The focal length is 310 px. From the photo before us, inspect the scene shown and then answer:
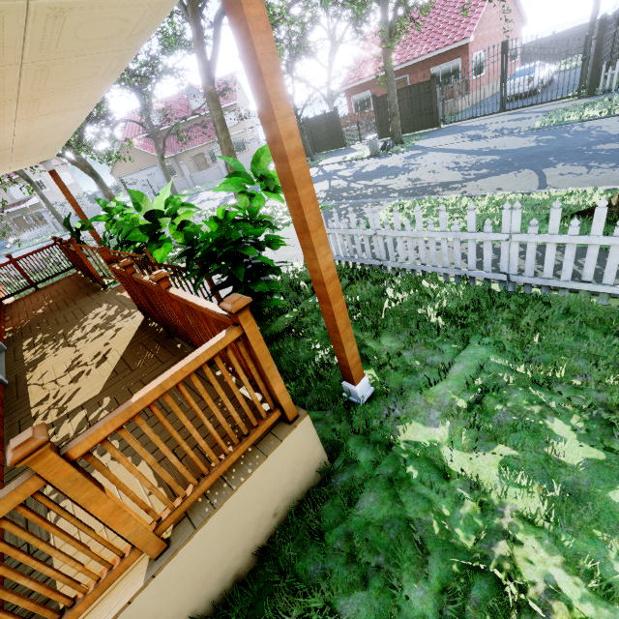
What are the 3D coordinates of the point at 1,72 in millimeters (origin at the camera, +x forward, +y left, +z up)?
(2434, 2422, 1867)

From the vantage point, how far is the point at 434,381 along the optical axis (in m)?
3.19

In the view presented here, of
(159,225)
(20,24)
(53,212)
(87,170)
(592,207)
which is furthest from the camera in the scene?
(53,212)

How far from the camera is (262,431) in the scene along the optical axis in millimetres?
2182

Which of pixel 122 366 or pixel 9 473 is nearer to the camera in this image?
pixel 9 473

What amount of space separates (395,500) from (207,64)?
13.6 m

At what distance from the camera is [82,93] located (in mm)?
3641

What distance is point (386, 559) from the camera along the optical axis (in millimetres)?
2113

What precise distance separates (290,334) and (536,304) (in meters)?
3.22

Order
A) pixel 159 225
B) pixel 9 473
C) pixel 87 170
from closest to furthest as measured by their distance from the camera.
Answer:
1. pixel 9 473
2. pixel 159 225
3. pixel 87 170

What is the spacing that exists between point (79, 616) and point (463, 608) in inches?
82.0

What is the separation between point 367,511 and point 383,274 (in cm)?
402

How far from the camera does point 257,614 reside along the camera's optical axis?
2090 mm

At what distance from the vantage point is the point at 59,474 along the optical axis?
1367 mm

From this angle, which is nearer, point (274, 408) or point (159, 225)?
point (274, 408)

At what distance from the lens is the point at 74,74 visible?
3004mm

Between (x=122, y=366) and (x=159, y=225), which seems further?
(x=159, y=225)

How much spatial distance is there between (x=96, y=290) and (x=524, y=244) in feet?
27.9

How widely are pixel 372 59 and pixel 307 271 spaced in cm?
2641

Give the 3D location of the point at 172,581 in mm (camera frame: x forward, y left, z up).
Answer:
(1834, 811, -1613)

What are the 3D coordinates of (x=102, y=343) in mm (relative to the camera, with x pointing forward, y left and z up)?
(4477, 3001, -497)

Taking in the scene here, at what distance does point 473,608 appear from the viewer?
1812mm

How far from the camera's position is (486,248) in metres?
4.14
